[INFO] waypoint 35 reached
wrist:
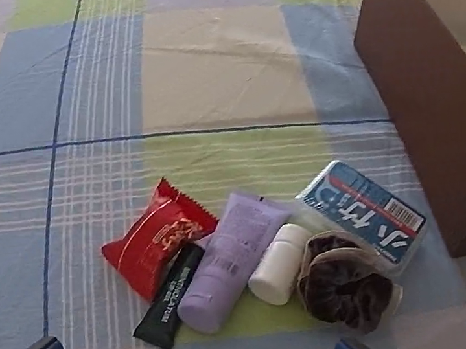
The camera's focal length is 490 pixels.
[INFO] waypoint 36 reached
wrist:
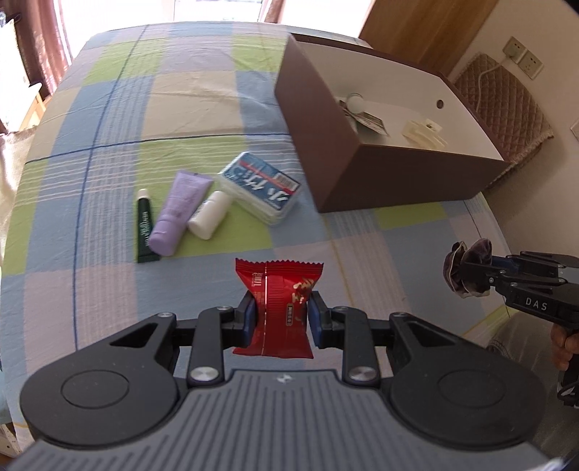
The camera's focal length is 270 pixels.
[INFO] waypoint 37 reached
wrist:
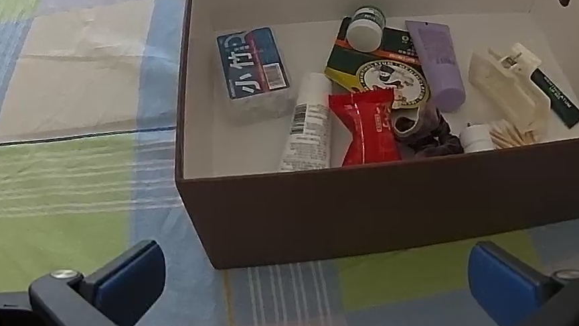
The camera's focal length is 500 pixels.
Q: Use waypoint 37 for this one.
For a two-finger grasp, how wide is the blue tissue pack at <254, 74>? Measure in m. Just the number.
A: 0.048
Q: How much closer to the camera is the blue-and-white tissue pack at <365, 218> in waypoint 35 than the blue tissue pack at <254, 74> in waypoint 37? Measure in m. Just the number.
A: 0.097
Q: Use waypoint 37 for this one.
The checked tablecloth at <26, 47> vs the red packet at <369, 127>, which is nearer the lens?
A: red packet
